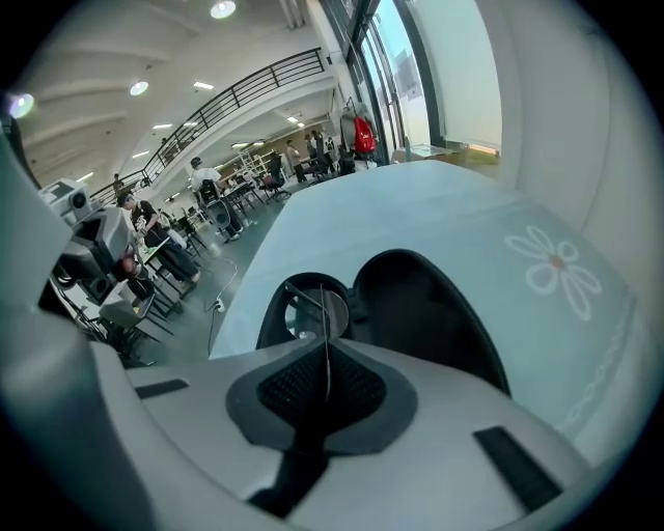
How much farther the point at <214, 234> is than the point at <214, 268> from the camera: 135 centimeters.
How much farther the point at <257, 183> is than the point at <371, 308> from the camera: 382 centimeters.
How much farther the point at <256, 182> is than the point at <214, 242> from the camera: 91 centimeters.
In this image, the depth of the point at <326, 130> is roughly 358 centimeters.
